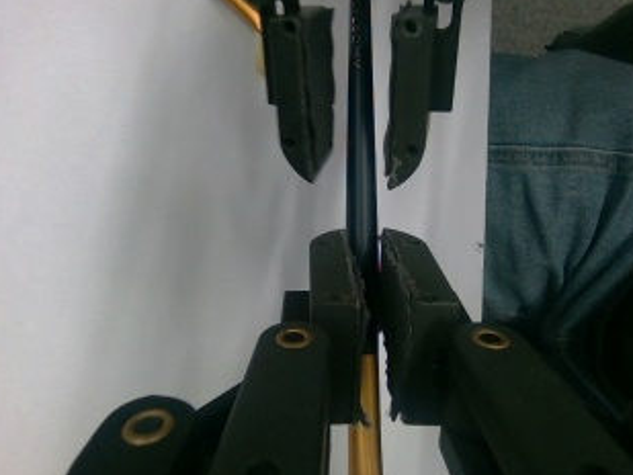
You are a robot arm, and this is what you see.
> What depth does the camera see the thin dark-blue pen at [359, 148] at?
9.8cm.
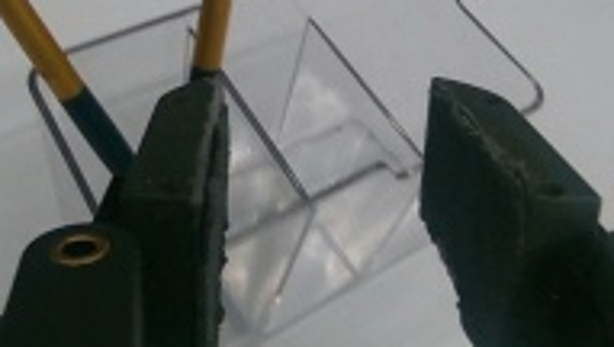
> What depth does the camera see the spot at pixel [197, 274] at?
7.8cm.
